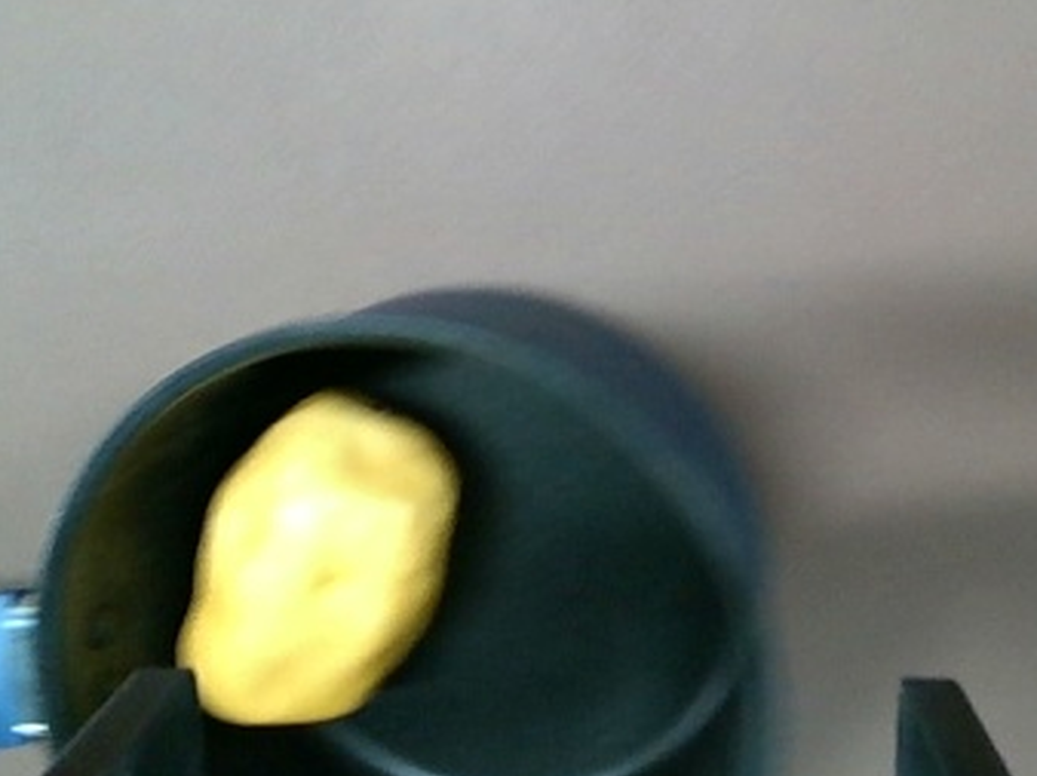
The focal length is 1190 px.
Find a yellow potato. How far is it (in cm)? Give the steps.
Location: (317, 578)
Endpoints: (281, 721), (361, 403)
Size in the image = √((361 - 281)² + (721 - 403)²) = 328 px
True size ≈ 8.1 cm
Depth = focal length × true size / size in the image = 1190 × 8.1 / 328 = 29.4 cm
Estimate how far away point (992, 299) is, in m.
0.311
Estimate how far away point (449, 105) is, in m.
0.326
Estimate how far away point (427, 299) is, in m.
0.333
